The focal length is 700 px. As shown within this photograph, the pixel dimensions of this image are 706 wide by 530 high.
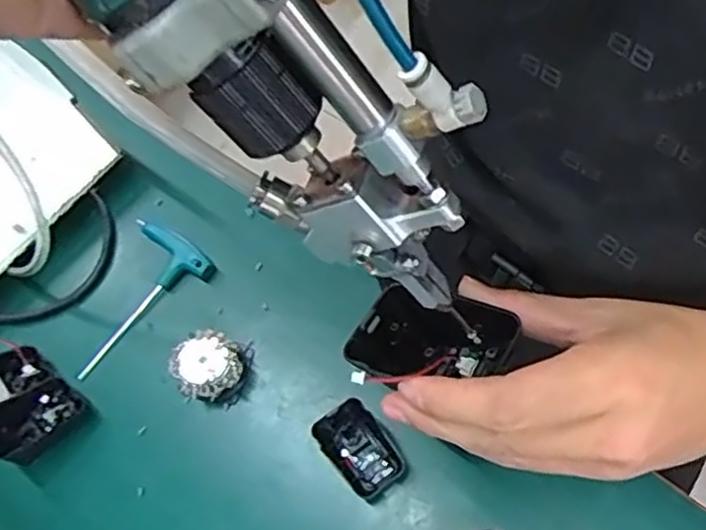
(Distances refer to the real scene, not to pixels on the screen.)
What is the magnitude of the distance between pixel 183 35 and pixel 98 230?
1.776 ft

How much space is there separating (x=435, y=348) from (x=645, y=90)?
13.2 cm

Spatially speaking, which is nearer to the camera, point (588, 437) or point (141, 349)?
point (588, 437)

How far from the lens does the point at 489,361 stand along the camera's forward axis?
27.4 centimetres

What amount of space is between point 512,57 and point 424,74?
137mm

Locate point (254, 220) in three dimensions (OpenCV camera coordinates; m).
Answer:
(-0.082, -0.037, 0.657)

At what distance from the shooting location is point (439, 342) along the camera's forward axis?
0.975 ft

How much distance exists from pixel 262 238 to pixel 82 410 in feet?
0.66

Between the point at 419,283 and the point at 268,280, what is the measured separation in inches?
15.96

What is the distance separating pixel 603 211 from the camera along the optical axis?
0.967 ft

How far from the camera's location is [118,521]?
1.840 feet

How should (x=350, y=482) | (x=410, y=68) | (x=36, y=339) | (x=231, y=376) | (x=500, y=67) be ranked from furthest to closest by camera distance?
(x=36, y=339)
(x=231, y=376)
(x=350, y=482)
(x=500, y=67)
(x=410, y=68)

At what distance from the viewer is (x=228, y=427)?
585 mm

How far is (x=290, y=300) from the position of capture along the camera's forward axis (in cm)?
62.2

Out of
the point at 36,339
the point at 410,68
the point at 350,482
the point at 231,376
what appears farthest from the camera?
the point at 36,339

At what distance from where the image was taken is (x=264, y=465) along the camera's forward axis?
56.0 cm

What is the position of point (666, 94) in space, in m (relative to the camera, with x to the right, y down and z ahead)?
(0.116, -0.063, 0.246)

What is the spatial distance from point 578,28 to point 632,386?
136 millimetres

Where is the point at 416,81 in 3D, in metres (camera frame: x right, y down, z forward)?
(0.016, -0.044, 0.173)

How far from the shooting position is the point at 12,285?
0.66 meters

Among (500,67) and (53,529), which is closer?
(500,67)

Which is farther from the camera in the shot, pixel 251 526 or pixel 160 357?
pixel 160 357

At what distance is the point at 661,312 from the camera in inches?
9.86
